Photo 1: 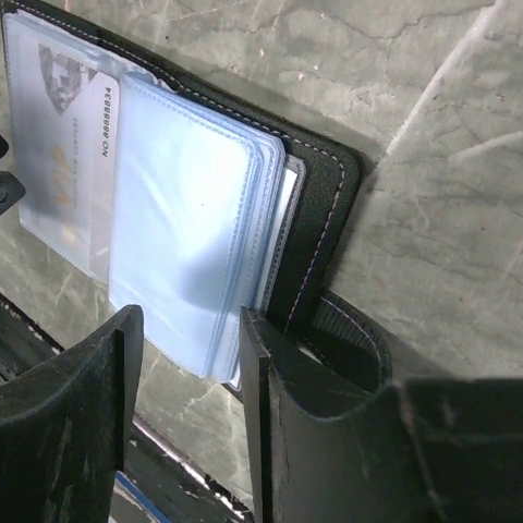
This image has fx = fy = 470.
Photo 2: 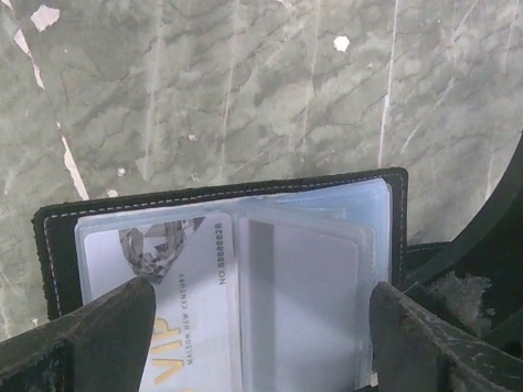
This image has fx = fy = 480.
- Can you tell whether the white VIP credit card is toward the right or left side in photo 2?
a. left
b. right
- a
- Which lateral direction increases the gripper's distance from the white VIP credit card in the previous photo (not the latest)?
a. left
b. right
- b
